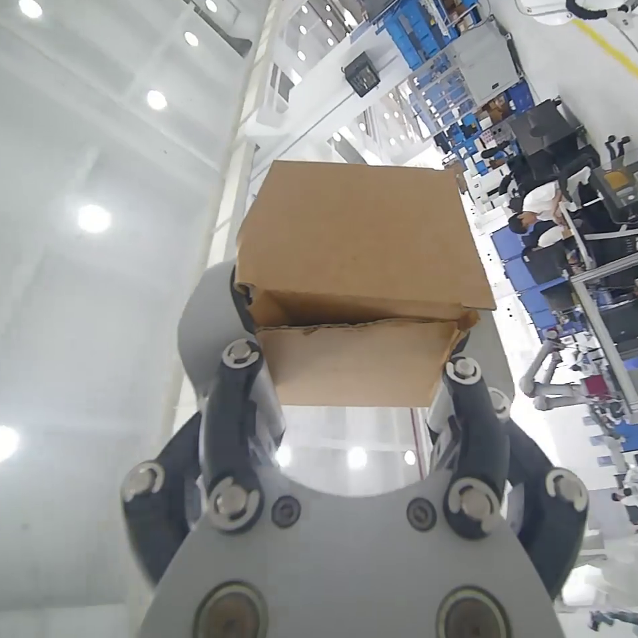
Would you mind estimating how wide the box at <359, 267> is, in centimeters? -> 7.8
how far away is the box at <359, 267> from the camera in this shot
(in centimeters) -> 10.1
